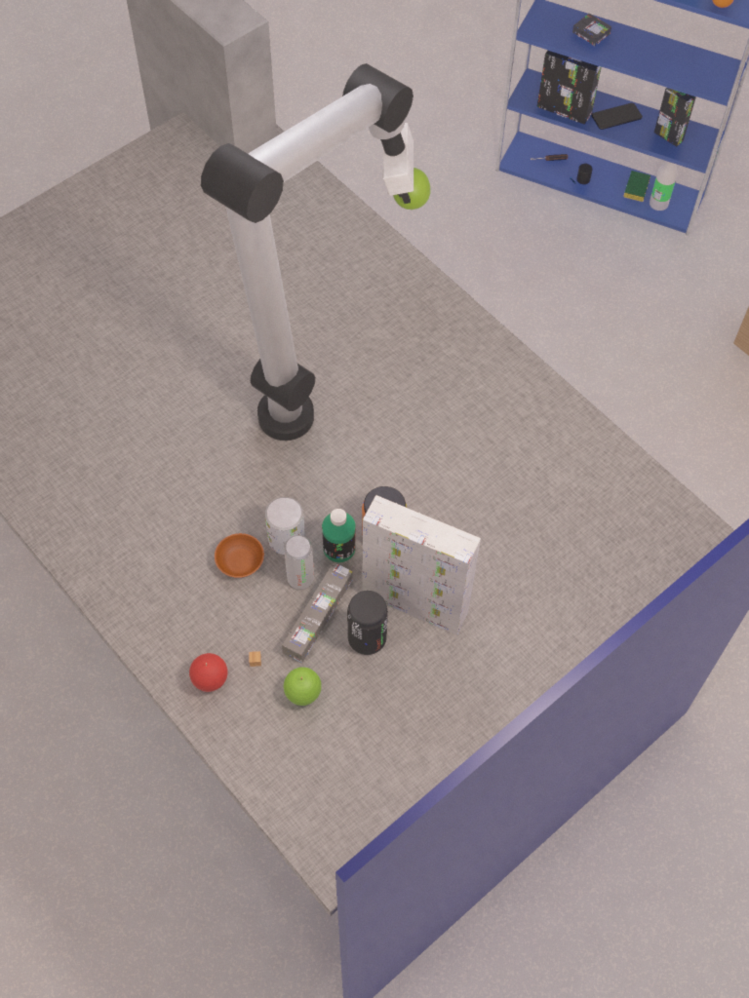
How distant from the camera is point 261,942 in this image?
10.026ft

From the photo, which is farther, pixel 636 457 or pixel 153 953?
pixel 153 953

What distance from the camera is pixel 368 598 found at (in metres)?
2.407

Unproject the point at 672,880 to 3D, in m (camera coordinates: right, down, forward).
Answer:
(0.711, 0.911, 3.137)

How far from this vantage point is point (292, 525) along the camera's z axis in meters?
2.517

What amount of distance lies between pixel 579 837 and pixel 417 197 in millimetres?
1590

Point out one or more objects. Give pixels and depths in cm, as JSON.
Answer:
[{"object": "can", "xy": [283, 521], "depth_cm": 252.1}, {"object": "bottle", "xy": [338, 536], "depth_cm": 251.8}]

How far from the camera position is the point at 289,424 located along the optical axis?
2.721 meters

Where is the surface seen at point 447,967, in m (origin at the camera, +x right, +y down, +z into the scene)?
(0.168, 1.081, 3.033)

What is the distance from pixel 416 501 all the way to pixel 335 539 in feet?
0.764

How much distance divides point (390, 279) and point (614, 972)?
167.1 cm

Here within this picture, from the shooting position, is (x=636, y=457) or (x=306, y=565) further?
(x=636, y=457)

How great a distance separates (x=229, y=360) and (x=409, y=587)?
0.719 meters

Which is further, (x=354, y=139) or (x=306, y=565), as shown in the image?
(x=354, y=139)

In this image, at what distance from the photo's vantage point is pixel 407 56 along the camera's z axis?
4.526m

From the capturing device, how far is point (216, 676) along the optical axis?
241.8 cm

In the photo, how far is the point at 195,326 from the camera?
2887 mm

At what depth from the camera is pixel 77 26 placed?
180.38 inches
